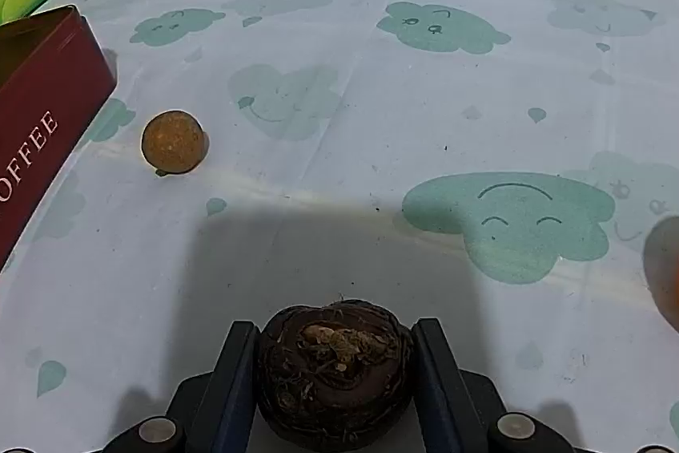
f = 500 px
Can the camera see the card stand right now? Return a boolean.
False
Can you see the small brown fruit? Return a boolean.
True
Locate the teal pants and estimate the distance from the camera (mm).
Not in view
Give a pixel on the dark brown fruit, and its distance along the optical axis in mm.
(335,371), 100 millimetres
